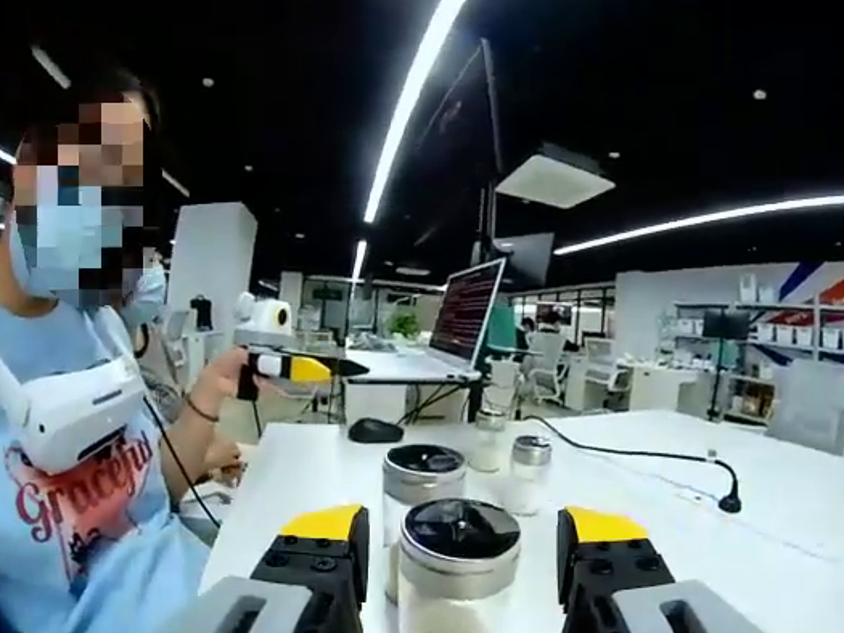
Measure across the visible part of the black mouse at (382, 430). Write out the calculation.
Real size ≈ 9.6 cm
Edges: (349, 430), (402, 430)
Size in the image = 402 − 349 = 53 px
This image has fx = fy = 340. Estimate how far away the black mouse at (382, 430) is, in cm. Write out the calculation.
Depth = focal length × real size / size in the image = 340 × 9.6 / 53 = 61.6 cm
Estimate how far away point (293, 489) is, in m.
0.358
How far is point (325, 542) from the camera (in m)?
0.080
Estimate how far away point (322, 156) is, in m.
2.881
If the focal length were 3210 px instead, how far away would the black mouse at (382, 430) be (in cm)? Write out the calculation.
Depth = focal length × real size / size in the image = 3210 × 9.6 / 53 = 581.4 cm
